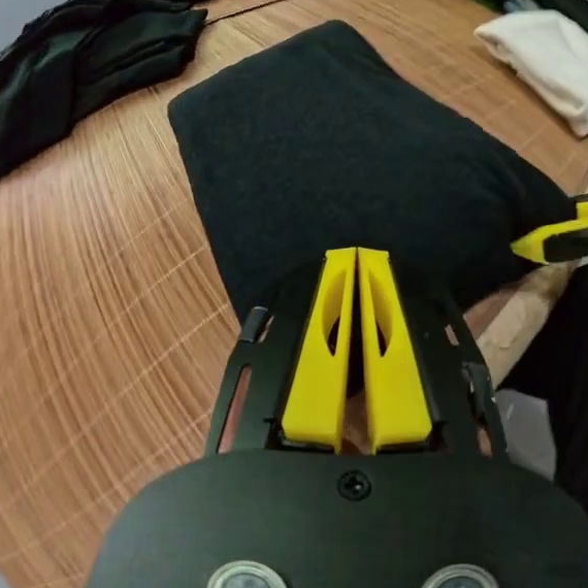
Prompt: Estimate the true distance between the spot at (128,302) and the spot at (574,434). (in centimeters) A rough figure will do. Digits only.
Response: 58

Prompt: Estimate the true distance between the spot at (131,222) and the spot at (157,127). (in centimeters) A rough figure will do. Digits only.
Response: 17

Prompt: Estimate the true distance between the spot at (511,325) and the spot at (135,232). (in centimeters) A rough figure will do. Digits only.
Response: 47

